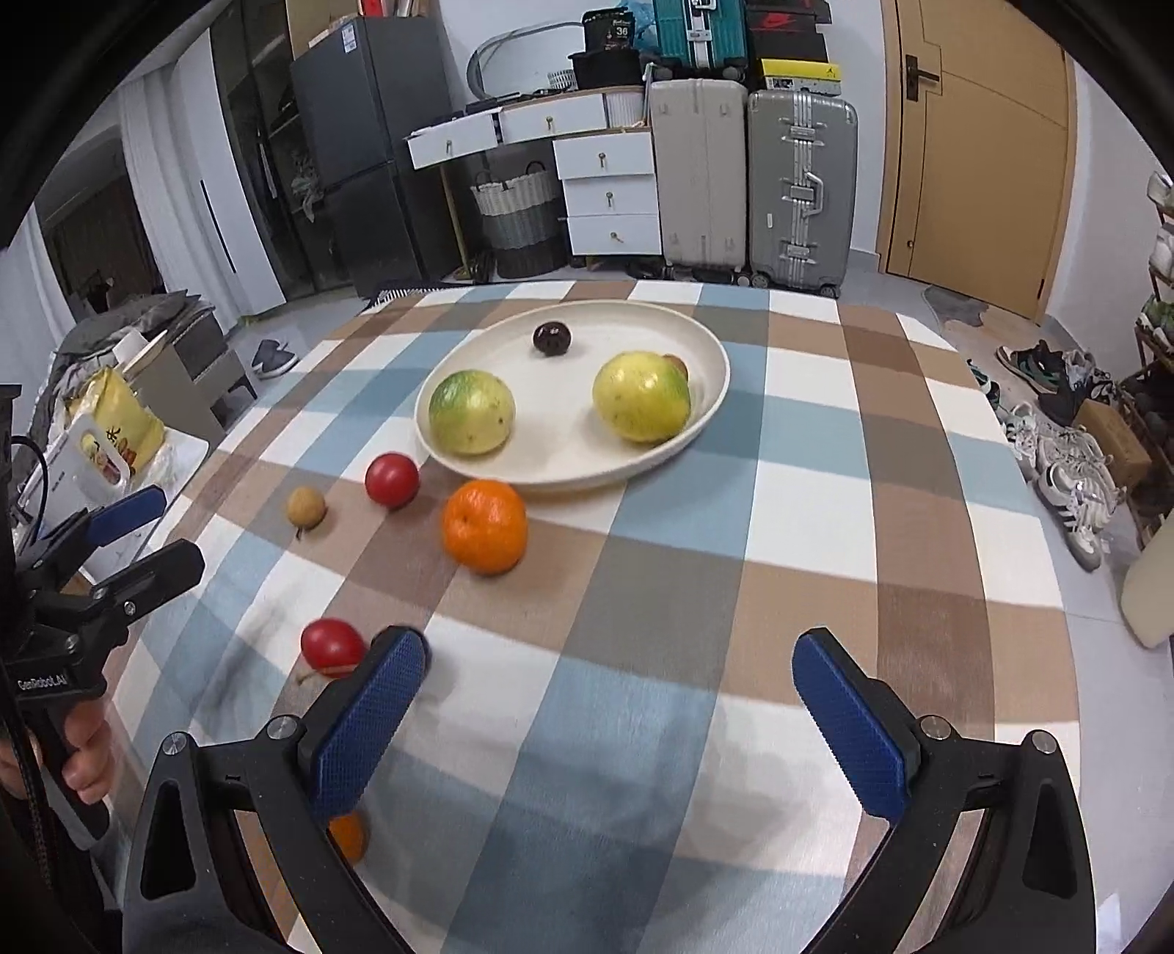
Input: Locate the dark cherry in 3D relative to the camera. Output x, y, z in centimeters, where the axes are x forward, y right, z down.
Output: (30.7, -4.1, -12.2)
